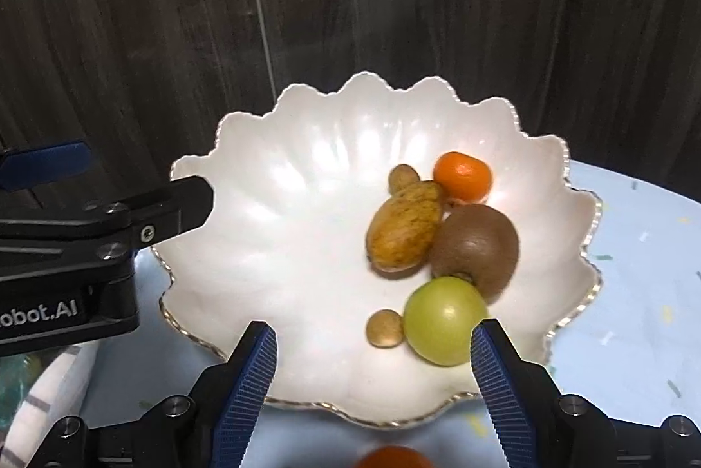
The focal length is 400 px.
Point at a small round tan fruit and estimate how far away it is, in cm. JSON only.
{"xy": [383, 324], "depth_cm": 22.2}
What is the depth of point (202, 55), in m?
0.40
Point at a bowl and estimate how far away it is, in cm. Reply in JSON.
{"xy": [300, 176], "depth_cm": 32.6}
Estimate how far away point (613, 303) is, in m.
0.25
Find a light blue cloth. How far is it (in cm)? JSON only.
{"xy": [680, 330], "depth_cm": 22.3}
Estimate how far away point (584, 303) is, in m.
0.18
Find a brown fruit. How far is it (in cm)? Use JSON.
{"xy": [476, 245], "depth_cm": 22.4}
